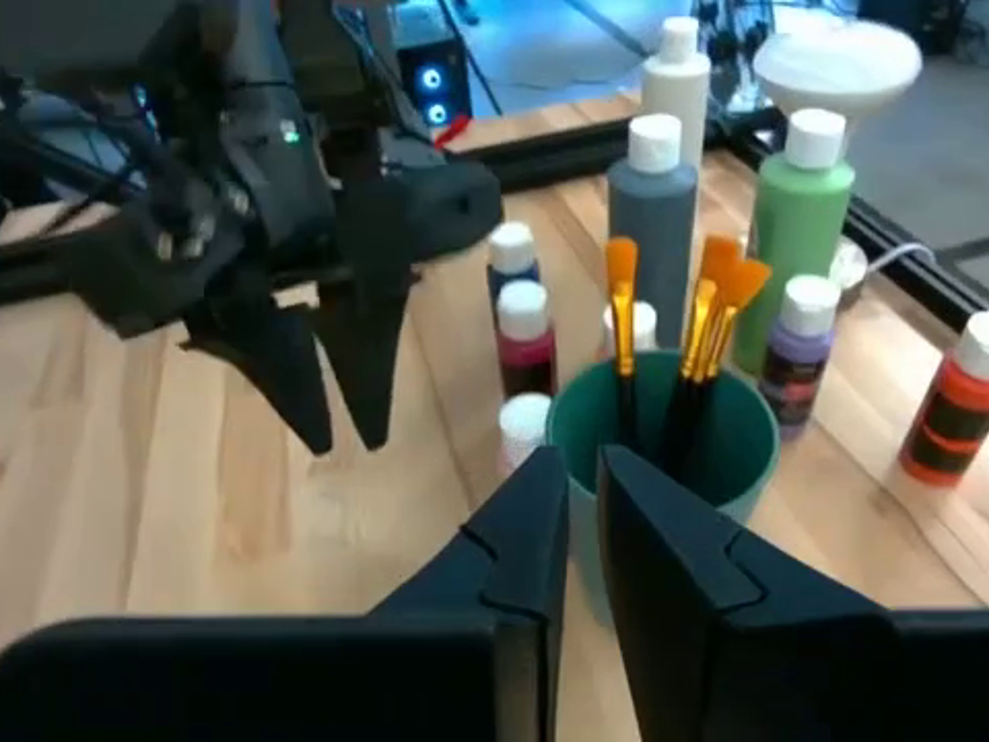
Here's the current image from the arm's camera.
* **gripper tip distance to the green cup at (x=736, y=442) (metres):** 0.179
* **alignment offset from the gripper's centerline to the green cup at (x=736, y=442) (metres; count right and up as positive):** [0.073, -0.069]
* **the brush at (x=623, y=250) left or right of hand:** right
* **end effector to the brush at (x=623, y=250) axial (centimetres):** 15.7
